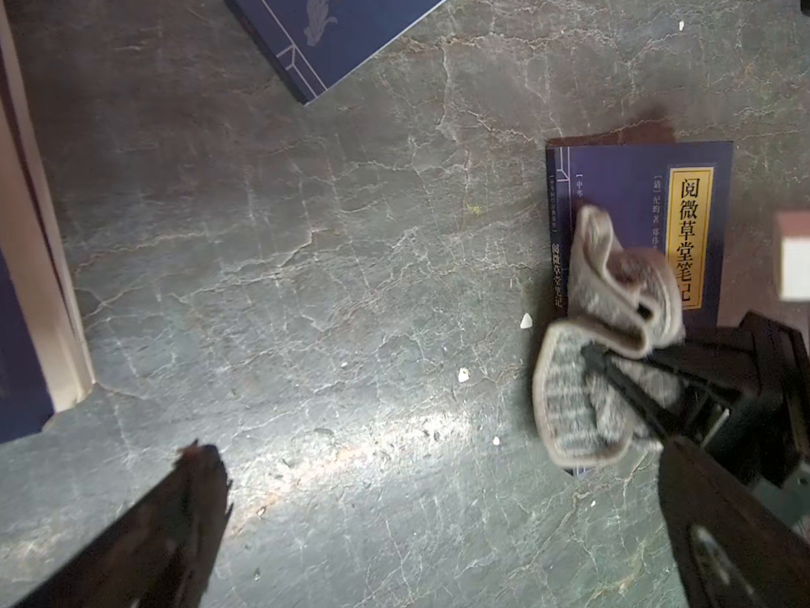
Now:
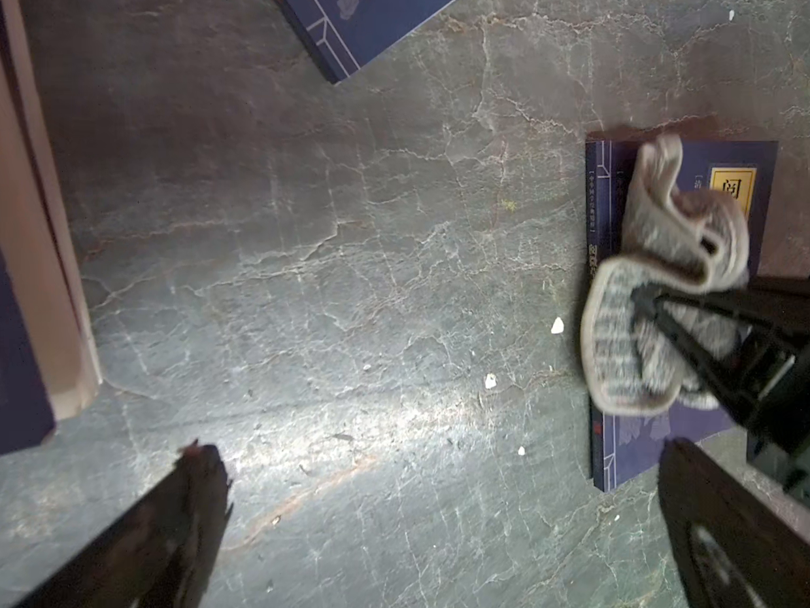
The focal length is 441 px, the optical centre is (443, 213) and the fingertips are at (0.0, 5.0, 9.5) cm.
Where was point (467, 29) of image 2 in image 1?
[428, 49]
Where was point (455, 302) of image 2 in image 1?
[427, 302]
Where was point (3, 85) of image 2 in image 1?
[2, 116]
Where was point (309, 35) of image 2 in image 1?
[279, 61]
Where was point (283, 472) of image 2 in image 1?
[267, 466]
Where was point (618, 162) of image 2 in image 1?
[576, 168]
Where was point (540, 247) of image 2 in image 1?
[506, 247]
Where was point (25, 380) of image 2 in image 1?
[27, 374]
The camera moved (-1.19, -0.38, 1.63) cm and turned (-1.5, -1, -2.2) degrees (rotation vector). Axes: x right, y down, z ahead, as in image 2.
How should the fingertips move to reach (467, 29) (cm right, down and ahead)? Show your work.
Same point in image 1: (428, 49)
Lens distortion: small
Corrected for the turn = (428, 49) rotated by (1.5, 1, 2.2) degrees = (442, 35)
Disparity in x = 442 - 467 = -25 px
Pixels from centre = 442 - 443 = -1 px
Depth = (focal length * move right - pixels from centre * move ahead) / disparity = (441 * (-1.19) - (-1) * 1.63) / (-25) = (-524.79 - (-1.63)) / (-25) = -523.16 / (-25) = 20.9 cm
Right of the camera ≈ 1.2 cm
Down from the camera ≈ -8.2 cm
From the fingertips = (right, down, depth) - fingertips = (1.2, -8.2, 20.9) - (0.0, 5.0, 9.5) = (1.2, -13.2, 11.4) cm
Would the fingertips close on that exact spot? no
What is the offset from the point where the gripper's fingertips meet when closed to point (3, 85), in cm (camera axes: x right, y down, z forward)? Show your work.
Same point in image 1: (2, 116)
Lens distortion: small
Corrected for the turn = (2, 116) rotated by (1.5, 1, 2.2) degrees = (19, 89)
Disparity in x = 19 - 3 = 16 px
Pixels from centre = 19 - 443 = -424 px
Depth = (focal length * move right - pixels from centre * move ahead) / disparity = (441 * (-1.19) - (-424) * 1.63) / 16 = (-524.79 - (-691.12)) / 16 = 166.33 / 16 = 10.4 cm
Right of the camera ≈ -10.4 cm
Down from the camera ≈ -2.8 cm
From the fingertips = (right, down, depth) - fingertips = (-10.4, -2.8, 10.4) - (0.0, 5.0, 9.5) = (-10.4, -7.8, 0.9) cm
Would the fingertips close on that exact spot? no
